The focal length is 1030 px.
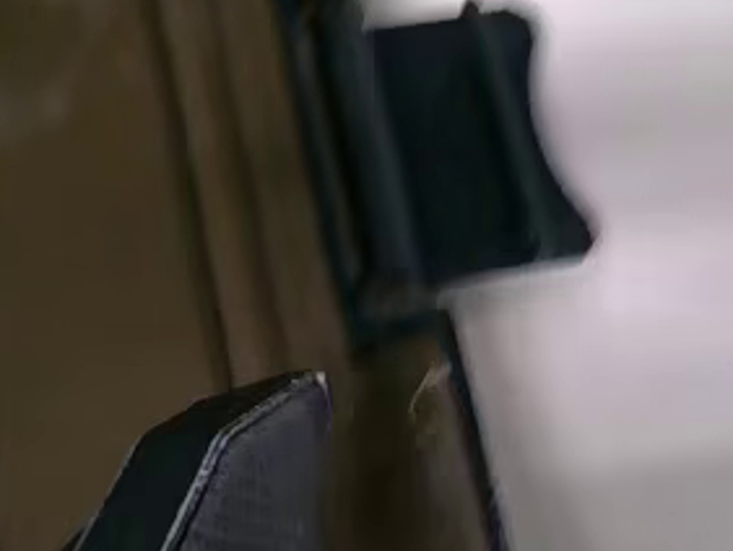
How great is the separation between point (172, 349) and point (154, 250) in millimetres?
12

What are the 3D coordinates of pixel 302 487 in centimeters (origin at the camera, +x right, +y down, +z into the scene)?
(-0.5, 1.9, 9.1)

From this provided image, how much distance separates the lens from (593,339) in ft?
0.370

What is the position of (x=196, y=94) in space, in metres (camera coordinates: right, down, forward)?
(-0.019, -0.021, 0.124)

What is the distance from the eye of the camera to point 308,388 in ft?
0.310

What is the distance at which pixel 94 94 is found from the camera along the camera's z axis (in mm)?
125

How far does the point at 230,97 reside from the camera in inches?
4.86

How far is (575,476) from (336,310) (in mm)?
32

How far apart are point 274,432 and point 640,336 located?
47 millimetres

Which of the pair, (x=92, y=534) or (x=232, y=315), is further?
(x=232, y=315)

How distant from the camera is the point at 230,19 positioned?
0.127 meters

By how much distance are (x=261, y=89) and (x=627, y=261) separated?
1.84 inches

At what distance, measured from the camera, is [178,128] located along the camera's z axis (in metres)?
0.123

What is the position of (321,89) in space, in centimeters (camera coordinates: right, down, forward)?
(-0.5, -2.0, 11.8)

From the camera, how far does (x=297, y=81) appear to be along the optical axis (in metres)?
0.120

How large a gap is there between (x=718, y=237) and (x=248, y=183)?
5.4 cm

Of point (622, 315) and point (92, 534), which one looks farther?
point (622, 315)

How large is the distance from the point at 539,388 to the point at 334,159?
1.33 inches

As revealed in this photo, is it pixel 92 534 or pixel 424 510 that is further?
pixel 424 510

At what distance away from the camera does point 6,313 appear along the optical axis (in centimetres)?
11.6

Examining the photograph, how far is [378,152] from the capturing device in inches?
4.50
